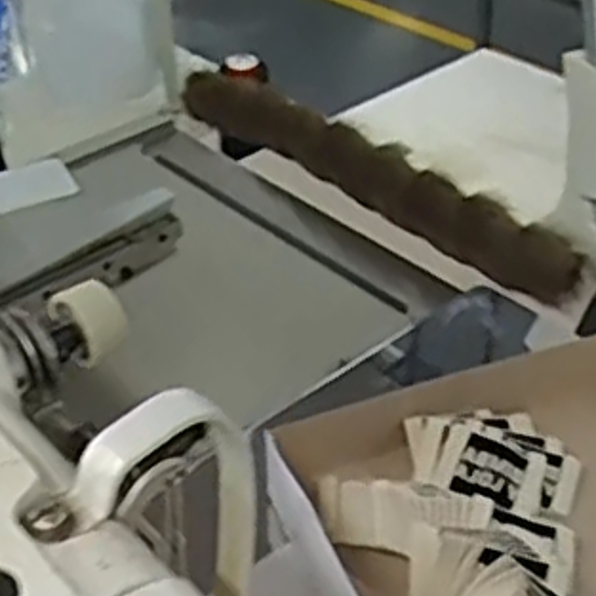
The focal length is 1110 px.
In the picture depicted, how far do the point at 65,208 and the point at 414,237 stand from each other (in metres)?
0.238

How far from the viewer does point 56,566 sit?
192 mm

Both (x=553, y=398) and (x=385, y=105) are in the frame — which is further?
(x=385, y=105)

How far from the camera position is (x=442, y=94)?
0.863m

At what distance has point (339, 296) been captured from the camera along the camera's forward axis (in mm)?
704

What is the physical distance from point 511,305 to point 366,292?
88mm

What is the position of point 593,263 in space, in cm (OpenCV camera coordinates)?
(18.2, -2.2, 69.3)

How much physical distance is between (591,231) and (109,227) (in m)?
0.295

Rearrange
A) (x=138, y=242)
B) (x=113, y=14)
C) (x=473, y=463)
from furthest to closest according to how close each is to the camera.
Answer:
(x=113, y=14), (x=138, y=242), (x=473, y=463)

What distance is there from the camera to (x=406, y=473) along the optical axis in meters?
0.558

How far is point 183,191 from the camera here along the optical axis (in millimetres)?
765

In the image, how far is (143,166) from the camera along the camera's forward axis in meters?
0.801

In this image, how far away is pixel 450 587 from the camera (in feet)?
1.601

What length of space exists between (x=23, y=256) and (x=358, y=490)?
0.738 ft

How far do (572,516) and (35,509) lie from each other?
380 mm

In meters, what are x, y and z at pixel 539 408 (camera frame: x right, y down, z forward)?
(0.122, 0.056, 0.572)

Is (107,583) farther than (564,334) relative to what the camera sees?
No

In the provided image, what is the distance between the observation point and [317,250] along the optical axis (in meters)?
0.719

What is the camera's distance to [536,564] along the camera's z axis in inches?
19.34

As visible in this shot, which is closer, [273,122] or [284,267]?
[284,267]

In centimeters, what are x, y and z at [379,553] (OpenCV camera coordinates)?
(3.6, 11.4, 50.6)

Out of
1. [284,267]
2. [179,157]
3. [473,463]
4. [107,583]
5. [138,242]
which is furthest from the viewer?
[179,157]

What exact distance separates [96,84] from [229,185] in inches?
10.69
